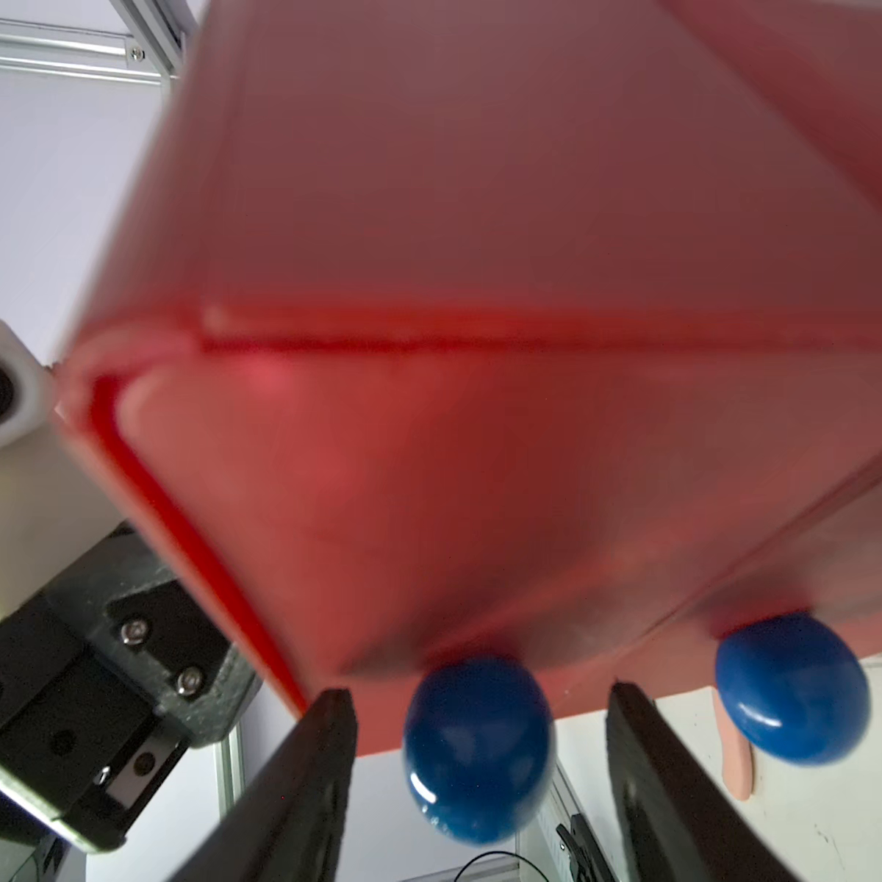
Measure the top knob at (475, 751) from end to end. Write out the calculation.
Actual size ~ 2.8 cm
Edge pixels: (404, 762), (555, 740)
Size in the image = sqrt((555 - 404)**2 + (762 - 740)**2) = 153 px
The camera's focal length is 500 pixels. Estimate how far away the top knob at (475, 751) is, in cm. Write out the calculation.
Distance = focal length * actual size / size in the image = 500 * 2.8 / 153 = 9.2 cm
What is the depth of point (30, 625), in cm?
14.6
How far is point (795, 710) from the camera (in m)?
0.108
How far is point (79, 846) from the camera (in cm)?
14.9
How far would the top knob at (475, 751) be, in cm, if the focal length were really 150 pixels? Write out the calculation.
Distance = focal length * actual size / size in the image = 150 * 2.8 / 153 = 2.7 cm
